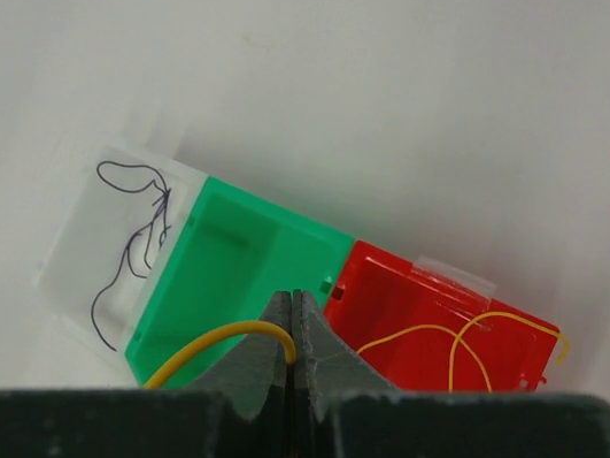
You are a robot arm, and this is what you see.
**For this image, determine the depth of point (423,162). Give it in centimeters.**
37.6 centimeters

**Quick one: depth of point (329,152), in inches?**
16.1 inches

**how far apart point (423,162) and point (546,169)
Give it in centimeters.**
8.4 centimeters

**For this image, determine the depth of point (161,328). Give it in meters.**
0.355 meters

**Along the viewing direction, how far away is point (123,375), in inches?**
17.3 inches

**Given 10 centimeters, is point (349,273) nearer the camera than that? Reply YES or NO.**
NO

